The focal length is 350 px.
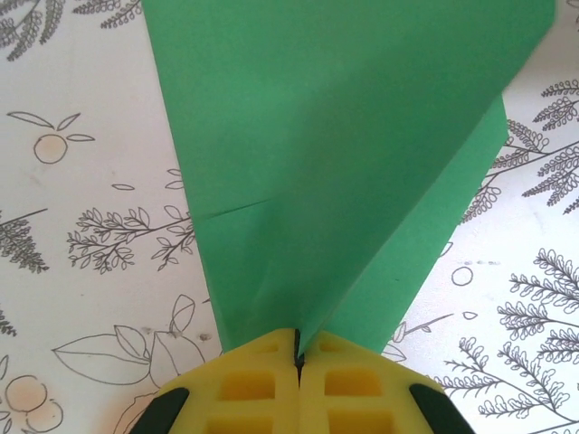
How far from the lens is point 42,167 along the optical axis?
3.68 inches

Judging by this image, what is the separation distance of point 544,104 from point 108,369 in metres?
0.145

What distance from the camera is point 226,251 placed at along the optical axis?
0.314 ft

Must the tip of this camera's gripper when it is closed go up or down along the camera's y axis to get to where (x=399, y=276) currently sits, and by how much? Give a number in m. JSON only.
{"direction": "up", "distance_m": 0.018}

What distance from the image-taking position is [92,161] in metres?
0.094

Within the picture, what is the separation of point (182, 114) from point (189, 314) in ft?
0.179

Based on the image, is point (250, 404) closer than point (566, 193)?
Yes

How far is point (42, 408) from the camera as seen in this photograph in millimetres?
96

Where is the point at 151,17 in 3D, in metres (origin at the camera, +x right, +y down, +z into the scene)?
(-0.038, -0.054, 0.094)

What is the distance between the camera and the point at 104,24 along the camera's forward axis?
0.306 ft

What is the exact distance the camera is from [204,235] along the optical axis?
96mm

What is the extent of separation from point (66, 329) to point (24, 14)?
8.5 centimetres

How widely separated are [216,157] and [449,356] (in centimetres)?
8.8

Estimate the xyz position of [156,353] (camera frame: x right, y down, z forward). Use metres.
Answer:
(-0.038, 0.038, 0.097)

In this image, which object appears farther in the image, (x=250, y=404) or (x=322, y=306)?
(x=322, y=306)

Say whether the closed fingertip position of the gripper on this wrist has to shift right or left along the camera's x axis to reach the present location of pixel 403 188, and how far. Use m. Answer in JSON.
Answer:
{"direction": "right", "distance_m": 0.029}

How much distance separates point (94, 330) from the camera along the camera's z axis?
3.77 inches

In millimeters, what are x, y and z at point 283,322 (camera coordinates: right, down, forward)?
(-2, 29, 97)

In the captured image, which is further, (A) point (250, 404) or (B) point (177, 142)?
(B) point (177, 142)

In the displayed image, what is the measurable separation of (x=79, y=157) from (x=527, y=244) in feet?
0.425

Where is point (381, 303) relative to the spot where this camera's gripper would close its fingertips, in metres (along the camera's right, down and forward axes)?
(0.023, -0.010, 0.006)

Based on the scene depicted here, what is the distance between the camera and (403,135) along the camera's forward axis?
9.8 cm

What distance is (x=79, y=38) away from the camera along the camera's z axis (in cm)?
9.3

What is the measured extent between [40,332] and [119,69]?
75 millimetres

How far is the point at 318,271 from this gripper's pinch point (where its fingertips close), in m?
0.020
